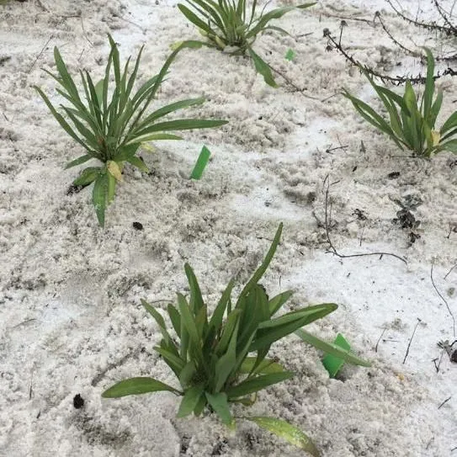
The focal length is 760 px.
**Question:** Tell me how much more distant the spot at pixel (268, 175) is than the long narrow green leaf at pixel (263, 265).
**Answer:** Around 260mm.

**Question:** Tell me how much more distant the green plastic plant tag at pixel (334, 360) is than the clump of grass-like leaves at pixel (228, 350).
**Answer:** Around 96mm.

**Question:** How far away from the viewer does the thin dry stick at pixel (329, 239) sit?
**Answer:** Around 841mm.

**Question:** the spot at pixel (50, 123) further from lens than the spot at pixel (277, 275)
True or false?
**Answer:** True.

**Question:** Where along the depth axis is the broad green leaf at pixel (178, 126), counting from the camera?
**Answer:** Around 881mm.

